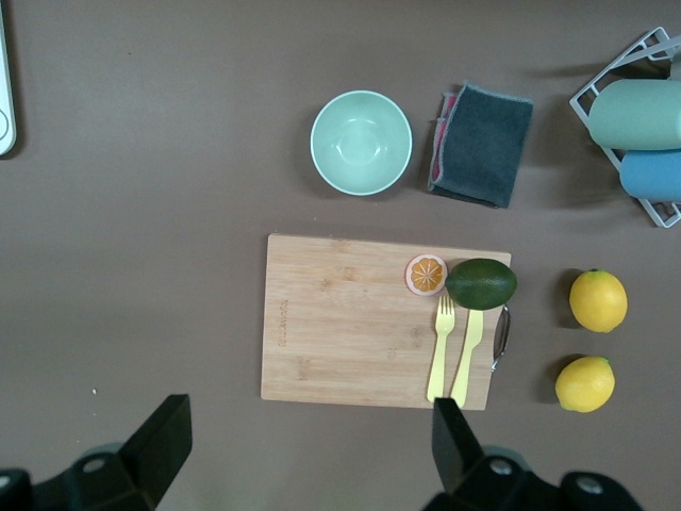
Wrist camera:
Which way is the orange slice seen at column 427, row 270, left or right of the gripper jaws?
Right
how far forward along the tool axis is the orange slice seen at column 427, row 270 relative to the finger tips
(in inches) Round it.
15 inches
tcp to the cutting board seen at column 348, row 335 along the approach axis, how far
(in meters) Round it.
0.40 meters
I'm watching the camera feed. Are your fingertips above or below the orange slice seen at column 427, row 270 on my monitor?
Below
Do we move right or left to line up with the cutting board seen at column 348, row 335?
Right
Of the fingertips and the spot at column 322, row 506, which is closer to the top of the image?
The fingertips
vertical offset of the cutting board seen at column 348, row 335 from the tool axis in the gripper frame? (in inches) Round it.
Down by 4 inches
